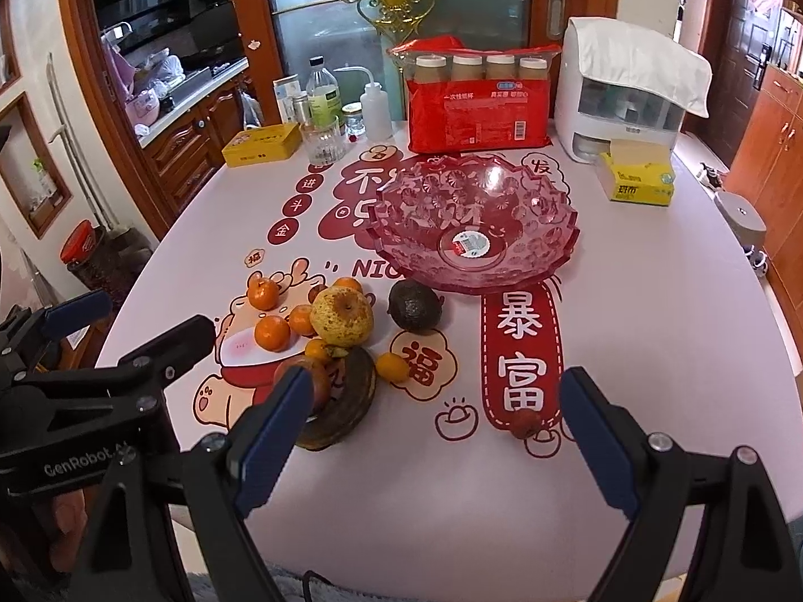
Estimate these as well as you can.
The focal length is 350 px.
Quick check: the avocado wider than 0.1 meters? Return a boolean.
false
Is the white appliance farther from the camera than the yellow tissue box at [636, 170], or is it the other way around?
the yellow tissue box
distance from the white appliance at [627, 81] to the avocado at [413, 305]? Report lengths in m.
~0.516 meters
